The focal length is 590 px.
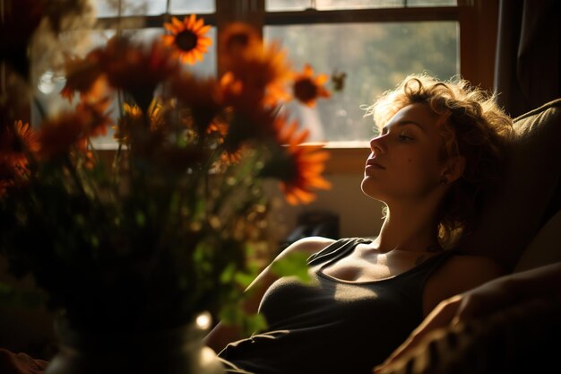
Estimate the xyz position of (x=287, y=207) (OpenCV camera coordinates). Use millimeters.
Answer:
(29, 88, 2520)

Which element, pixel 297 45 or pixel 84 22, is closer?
pixel 84 22

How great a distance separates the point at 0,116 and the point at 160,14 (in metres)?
2.11

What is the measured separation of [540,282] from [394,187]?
0.59 m

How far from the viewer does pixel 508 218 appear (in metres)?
1.42

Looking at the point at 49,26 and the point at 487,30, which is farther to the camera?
the point at 487,30

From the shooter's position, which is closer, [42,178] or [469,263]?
[42,178]

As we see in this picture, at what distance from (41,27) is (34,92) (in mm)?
70

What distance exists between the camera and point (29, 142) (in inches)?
27.6

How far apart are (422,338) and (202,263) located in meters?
0.46

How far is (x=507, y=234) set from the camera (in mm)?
1412

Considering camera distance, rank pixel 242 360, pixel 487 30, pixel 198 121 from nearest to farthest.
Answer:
1. pixel 198 121
2. pixel 242 360
3. pixel 487 30

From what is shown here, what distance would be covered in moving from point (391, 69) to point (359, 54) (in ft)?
0.50

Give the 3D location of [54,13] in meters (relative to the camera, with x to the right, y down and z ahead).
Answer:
(-0.24, -0.19, 0.63)

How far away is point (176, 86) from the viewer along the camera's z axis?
0.59m

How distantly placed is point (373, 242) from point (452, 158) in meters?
0.30

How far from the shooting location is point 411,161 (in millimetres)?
1463

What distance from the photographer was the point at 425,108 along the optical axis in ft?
5.06

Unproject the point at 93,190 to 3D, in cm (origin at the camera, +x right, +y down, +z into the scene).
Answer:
(-20, 0, 64)

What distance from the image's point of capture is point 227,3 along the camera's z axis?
2.54 metres

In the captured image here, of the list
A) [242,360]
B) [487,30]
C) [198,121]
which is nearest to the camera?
[198,121]

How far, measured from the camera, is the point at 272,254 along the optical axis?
62cm

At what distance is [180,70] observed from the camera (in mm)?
603
